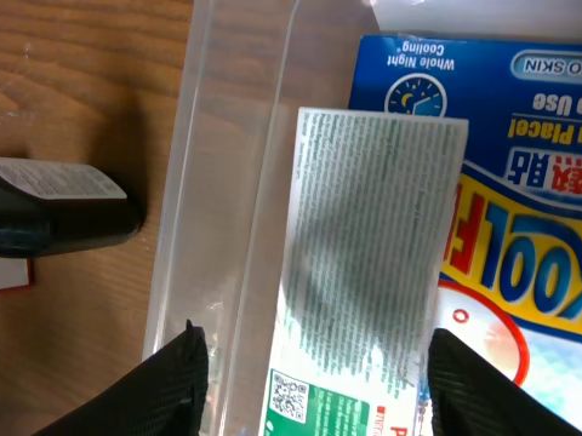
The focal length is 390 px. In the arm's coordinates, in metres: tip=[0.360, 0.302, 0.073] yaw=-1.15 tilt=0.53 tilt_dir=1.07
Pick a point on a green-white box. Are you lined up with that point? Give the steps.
Green-white box: pixel (370, 242)
Where the gripper would land: (340, 336)
Offset right in the image ≈ 0.008 m
Offset up in the image ≈ 0.027 m
Image right, in the arm's axes = (cos(yaw), sin(yaw)) = (cos(-1.15), sin(-1.15)) = (0.408, -0.913)
Image up, in the arm's axes = (-sin(yaw), cos(yaw)) = (0.913, 0.408)
Move = offset right × image right + offset up × image up = 0.008 × (0.408, -0.913) + 0.027 × (0.913, 0.408) = (0.028, 0.004) m
Target = tip + move = (0.360, 0.302) + (0.028, 0.004) = (0.388, 0.306) m
Length of the move = √(0.028² + 0.004²) = 0.028 m
Lined up (within 0.02 m)? 0.028 ≥ 0.02, so no
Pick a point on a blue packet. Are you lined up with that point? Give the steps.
Blue packet: pixel (564, 242)
Where the gripper would land: (340, 336)
Offset right in the image ≈ 0.062 m
Offset up in the image ≈ 0.026 m
Image right, in the arm's axes = (cos(yaw), sin(yaw)) = (cos(-1.15), sin(-1.15)) = (0.408, -0.913)
Image up, in the arm's axes = (-sin(yaw), cos(yaw)) = (0.913, 0.408)
Move = offset right × image right + offset up × image up = 0.062 × (0.408, -0.913) + 0.026 × (0.913, 0.408) = (0.049, -0.046) m
Target = tip + move = (0.360, 0.302) + (0.049, -0.046) = (0.409, 0.256) m
Length of the move = √(0.049² + (-0.046)²) = 0.067 m
Lined up (within 0.02 m)? 0.067 ≥ 0.02, so no
